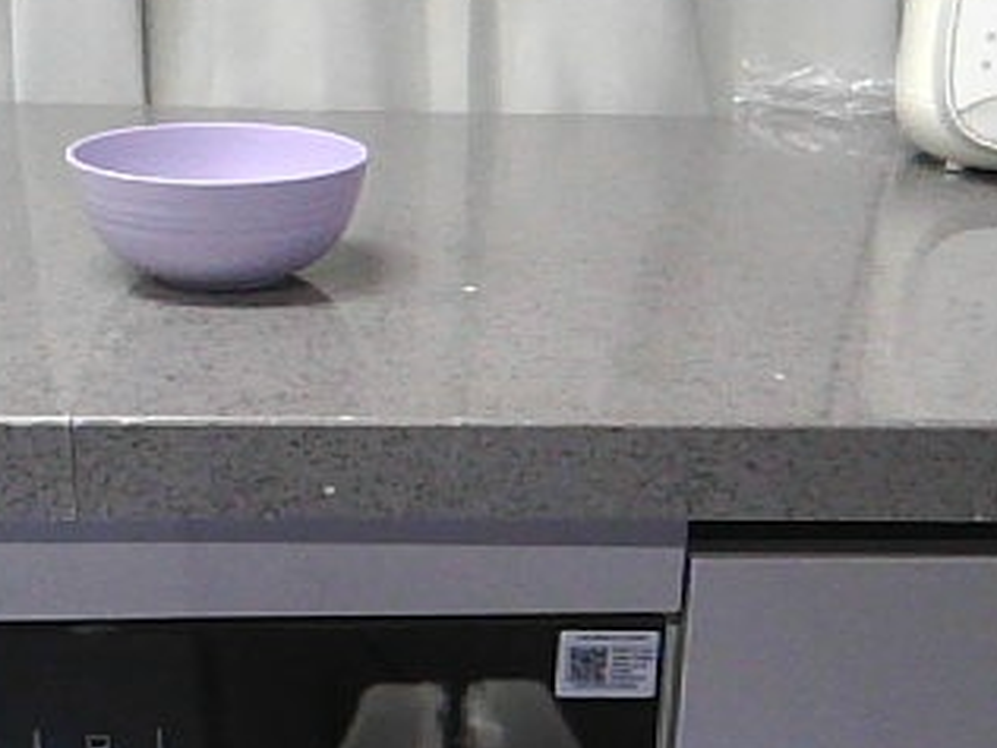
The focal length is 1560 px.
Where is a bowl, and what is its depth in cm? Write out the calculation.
Pixel: (203, 203)
Edges: (86, 206), (351, 206)
Size in pixels = 351 − 86 = 265 px
Real size ≈ 11.3 cm
Depth = focal length × real size / size in pixels = 1560 × 11.3 / 265 = 66.5 cm
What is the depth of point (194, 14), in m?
1.133
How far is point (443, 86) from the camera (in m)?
1.152
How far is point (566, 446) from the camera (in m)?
0.558
